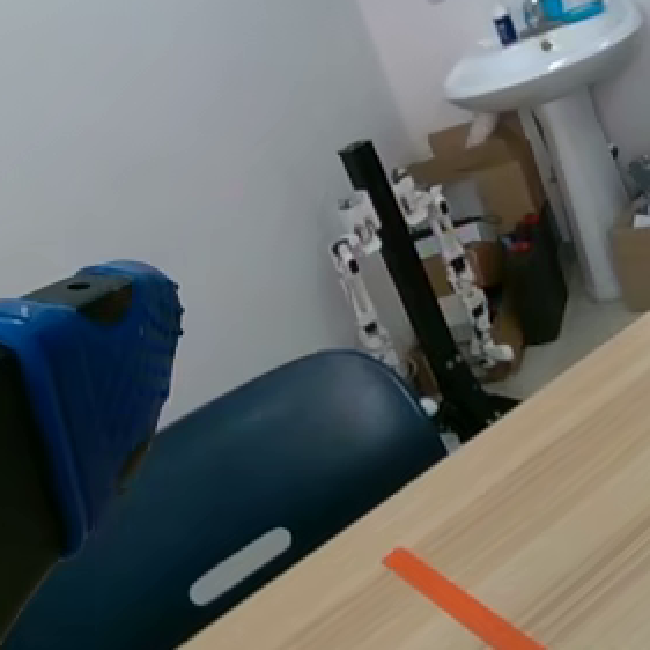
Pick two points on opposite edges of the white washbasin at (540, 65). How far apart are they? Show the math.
Actual size ≈ 50.2 cm
Endpoints: (453, 101), (641, 24)
Size in the image = √((641 - 453)² + (101 - 24)²) = 203 px
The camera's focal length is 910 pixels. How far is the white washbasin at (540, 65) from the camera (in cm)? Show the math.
Depth = focal length × actual size / size in the image = 910 × 50.2 / 203 = 225.0 cm
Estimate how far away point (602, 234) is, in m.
2.551
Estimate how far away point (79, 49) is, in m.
1.520
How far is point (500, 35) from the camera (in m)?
2.593
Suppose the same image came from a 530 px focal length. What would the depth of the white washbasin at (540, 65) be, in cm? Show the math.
Depth = focal length × actual size / size in the image = 530 × 50.2 / 203 = 131.1 cm
